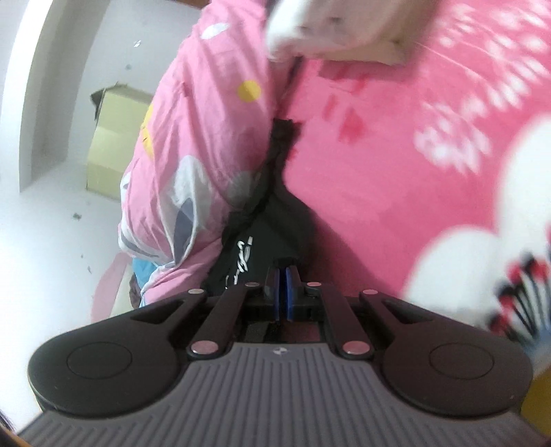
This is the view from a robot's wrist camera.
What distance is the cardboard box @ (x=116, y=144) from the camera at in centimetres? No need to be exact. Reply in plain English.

About 196 cm from the camera.

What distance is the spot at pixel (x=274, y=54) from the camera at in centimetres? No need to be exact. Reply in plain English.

About 35 cm from the camera.

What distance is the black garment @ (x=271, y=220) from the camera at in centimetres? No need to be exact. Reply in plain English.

About 44 cm from the camera.

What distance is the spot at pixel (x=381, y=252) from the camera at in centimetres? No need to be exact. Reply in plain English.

About 20 cm from the camera.

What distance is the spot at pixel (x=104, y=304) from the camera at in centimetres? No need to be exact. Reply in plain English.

About 136 cm from the camera.

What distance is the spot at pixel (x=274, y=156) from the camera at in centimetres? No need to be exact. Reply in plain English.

About 49 cm from the camera.

